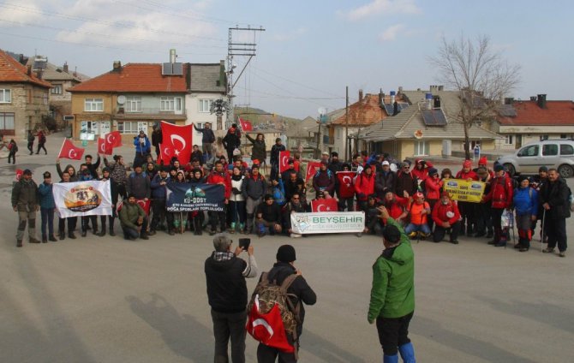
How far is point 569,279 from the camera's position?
10414 millimetres

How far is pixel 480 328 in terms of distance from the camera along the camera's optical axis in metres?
7.91

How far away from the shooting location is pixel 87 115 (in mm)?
61469

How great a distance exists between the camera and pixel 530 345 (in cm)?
723

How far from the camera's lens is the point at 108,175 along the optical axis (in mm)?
15094

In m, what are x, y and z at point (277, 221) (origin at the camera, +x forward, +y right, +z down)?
(14.90, -0.26, 1.04)

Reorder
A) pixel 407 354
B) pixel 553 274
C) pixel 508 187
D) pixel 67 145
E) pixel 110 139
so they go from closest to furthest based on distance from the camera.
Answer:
1. pixel 407 354
2. pixel 553 274
3. pixel 508 187
4. pixel 67 145
5. pixel 110 139

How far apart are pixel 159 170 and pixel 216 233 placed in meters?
2.34

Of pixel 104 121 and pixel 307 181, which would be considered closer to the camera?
pixel 307 181

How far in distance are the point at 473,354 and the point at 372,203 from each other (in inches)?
328

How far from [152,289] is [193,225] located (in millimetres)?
5678

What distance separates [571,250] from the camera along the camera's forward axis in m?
12.8

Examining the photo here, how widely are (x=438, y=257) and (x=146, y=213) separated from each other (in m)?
7.35

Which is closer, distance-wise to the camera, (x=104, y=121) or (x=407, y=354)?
(x=407, y=354)

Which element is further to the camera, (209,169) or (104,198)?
(209,169)

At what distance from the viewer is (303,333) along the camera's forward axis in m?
7.79

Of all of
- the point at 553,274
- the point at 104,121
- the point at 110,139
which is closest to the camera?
the point at 553,274

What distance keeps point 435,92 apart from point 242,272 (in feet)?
228

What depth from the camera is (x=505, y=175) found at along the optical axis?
13.7 meters

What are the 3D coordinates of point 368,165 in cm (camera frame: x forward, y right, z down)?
(1567, 224, -43)

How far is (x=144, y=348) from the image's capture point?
7.36 metres

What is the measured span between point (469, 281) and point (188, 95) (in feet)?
184

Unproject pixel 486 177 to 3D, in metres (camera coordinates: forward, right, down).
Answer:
(14.43, 5.03, -0.10)
